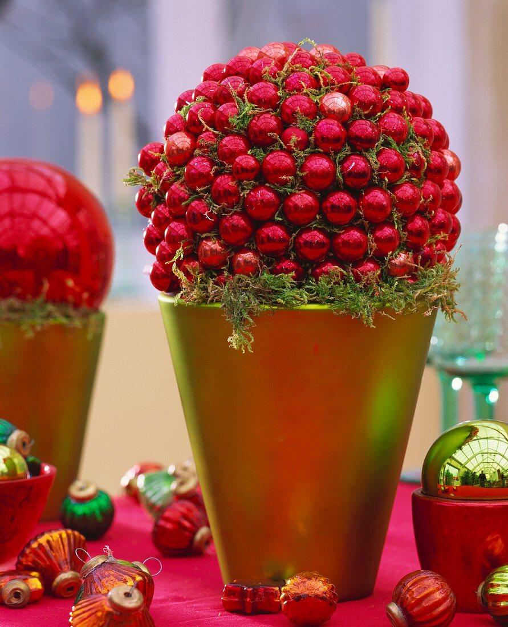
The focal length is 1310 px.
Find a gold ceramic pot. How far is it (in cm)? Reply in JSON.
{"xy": [300, 435], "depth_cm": 65.2}
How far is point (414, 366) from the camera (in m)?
0.671
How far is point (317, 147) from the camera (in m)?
0.651
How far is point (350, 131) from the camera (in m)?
0.651
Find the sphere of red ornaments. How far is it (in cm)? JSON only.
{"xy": [299, 171], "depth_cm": 64.6}
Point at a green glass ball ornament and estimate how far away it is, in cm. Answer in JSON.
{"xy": [87, 509], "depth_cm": 80.3}
